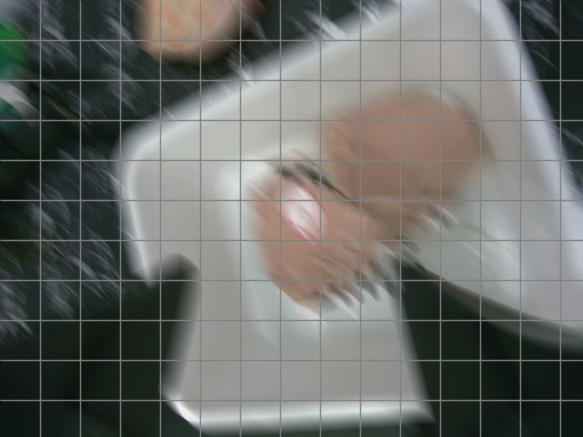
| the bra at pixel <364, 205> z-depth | 34.7 cm |
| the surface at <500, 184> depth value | 32.6 cm |
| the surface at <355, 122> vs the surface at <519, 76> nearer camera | the surface at <519, 76> |
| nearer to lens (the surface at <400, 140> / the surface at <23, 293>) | the surface at <400, 140> |
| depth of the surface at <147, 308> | 10.5 cm |
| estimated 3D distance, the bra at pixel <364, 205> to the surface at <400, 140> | 7.5 cm |
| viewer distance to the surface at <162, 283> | 11.8 cm |
